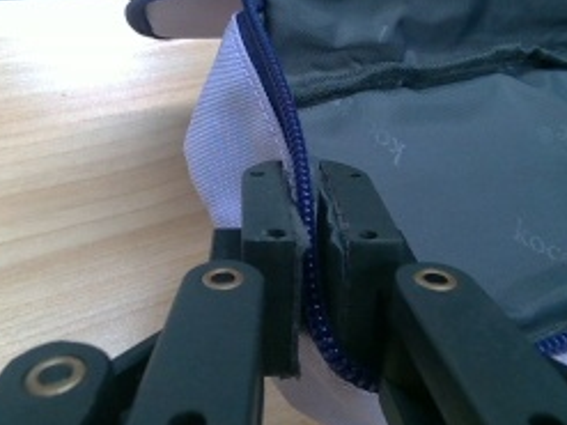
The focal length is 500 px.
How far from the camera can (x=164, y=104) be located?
26.1cm

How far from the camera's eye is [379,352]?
8.5 cm

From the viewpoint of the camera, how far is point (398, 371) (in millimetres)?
77

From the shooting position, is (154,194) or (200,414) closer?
(200,414)

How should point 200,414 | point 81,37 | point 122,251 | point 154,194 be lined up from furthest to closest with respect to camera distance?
point 81,37
point 154,194
point 122,251
point 200,414

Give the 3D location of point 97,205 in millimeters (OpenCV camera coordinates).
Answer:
(-82, -3, 216)

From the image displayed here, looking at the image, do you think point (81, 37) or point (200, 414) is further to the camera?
point (81, 37)

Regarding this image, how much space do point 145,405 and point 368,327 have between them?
4.4 centimetres

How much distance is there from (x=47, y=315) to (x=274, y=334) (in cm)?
13.6

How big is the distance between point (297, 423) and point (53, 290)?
10.7 cm

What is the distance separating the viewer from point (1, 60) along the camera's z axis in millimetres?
246

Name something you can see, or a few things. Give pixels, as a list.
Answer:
- pouch [519,155]

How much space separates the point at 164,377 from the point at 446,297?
0.132 feet

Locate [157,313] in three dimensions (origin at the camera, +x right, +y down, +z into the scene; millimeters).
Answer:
(-51, 40, 198)

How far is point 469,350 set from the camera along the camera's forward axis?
0.061m

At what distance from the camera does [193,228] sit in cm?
22.4

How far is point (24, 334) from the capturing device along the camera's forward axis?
0.588ft

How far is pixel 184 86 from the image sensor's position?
272mm
